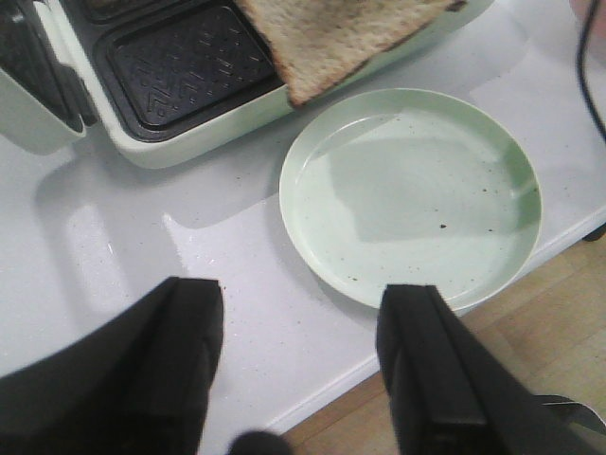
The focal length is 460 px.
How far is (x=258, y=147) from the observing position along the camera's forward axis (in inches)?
15.04

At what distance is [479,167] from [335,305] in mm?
155

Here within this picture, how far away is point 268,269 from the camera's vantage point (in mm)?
333

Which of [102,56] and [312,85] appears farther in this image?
[102,56]

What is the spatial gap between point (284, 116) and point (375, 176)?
0.097 metres

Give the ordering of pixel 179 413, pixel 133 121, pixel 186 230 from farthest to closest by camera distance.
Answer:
pixel 186 230, pixel 133 121, pixel 179 413

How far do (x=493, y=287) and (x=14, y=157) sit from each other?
0.386 m

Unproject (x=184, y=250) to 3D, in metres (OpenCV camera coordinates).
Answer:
(-0.089, 0.033, 0.344)

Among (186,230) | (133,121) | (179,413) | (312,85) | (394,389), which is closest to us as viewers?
(179,413)

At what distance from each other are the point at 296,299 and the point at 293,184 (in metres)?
0.087

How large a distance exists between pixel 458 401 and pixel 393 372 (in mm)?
24

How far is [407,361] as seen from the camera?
0.087 metres

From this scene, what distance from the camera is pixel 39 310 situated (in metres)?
0.329

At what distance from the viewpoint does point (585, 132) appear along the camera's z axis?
37.4 cm

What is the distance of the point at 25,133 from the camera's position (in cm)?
25.3

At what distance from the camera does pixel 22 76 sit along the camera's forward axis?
241 mm

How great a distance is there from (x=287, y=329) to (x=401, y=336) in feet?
0.753

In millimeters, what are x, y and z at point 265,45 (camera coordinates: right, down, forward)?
(-29, -123, 355)

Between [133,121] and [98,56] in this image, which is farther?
[98,56]

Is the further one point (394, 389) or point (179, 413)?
point (394, 389)

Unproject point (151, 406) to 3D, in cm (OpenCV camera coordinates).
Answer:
(-2.4, 3.2, 7.5)

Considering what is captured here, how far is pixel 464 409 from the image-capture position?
7.4cm

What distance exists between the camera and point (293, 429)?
0.290 meters
